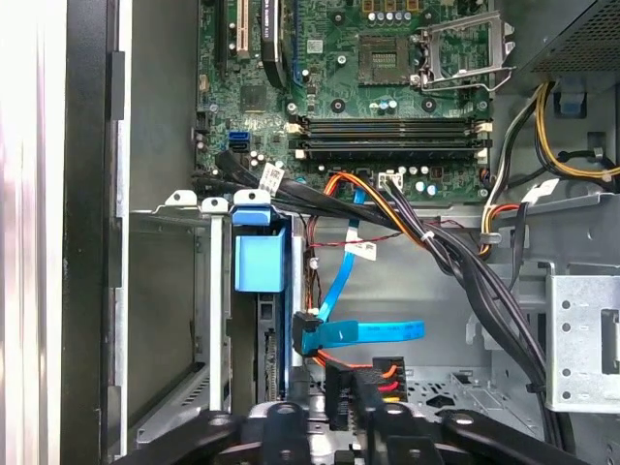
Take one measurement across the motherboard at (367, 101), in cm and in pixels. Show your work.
Real size ≈ 24.3 cm
Edges: (198, 101), (489, 101)
Apparent size = 489 - 198 = 291 px
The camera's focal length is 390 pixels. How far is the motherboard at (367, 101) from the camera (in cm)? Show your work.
Distance from the camera = focal length * real size / apparent size = 390 * 24.3 / 291 = 32.6 cm
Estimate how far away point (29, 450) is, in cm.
35.1
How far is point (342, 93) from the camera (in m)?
0.321
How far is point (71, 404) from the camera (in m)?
0.167
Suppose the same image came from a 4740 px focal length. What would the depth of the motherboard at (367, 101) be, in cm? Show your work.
Distance from the camera = focal length * real size / apparent size = 4740 * 24.3 / 291 = 395.8 cm
